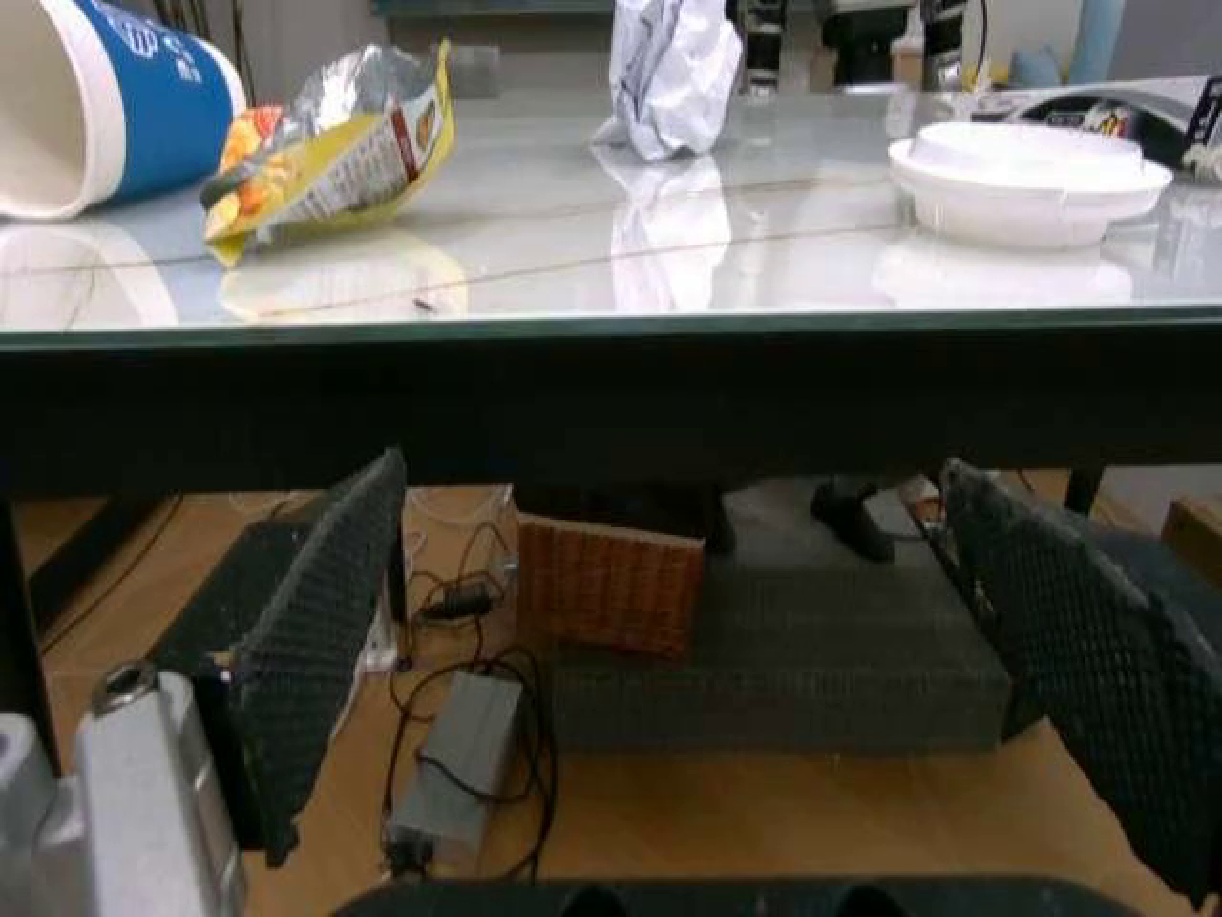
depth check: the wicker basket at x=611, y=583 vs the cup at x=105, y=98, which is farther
wicker basket
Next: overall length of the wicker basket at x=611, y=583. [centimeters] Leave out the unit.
29.2
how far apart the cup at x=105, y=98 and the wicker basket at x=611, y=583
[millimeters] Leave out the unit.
824
